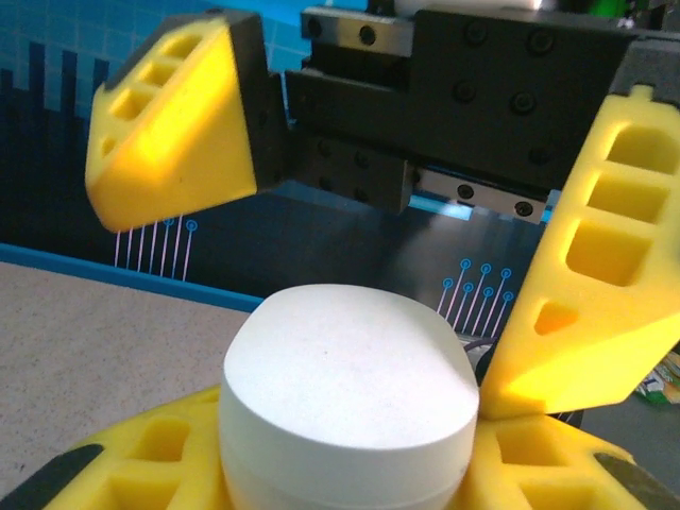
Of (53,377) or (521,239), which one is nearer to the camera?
(53,377)

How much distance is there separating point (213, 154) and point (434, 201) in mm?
542

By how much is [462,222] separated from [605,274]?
2.009 ft

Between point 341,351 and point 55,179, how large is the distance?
71.6cm

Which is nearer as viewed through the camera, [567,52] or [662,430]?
[567,52]

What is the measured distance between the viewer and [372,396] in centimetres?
5.5

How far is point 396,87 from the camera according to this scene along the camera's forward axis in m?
0.136

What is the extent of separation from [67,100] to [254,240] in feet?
1.090

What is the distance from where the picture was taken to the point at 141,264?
66.8 centimetres

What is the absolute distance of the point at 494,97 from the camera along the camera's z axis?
0.364ft

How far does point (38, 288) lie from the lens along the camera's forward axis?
1.769ft

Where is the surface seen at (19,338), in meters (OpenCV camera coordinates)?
(-0.345, 0.090, 0.440)

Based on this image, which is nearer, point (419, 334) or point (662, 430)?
point (419, 334)

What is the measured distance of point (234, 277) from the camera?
2.232 ft

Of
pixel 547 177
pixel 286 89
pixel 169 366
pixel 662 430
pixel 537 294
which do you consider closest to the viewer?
pixel 537 294

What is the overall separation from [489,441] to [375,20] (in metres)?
0.117

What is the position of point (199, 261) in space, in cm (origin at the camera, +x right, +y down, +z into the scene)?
(-22.8, 1.2, 67.0)

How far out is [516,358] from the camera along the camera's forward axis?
62 mm

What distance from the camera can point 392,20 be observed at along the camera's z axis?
123 mm

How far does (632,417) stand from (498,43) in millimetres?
699

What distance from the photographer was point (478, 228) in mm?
665

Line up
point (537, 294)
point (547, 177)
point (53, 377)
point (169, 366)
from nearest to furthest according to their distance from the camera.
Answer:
point (537, 294)
point (547, 177)
point (53, 377)
point (169, 366)

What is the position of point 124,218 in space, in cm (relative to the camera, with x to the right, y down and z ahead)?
(-5.7, -0.9, 10.8)
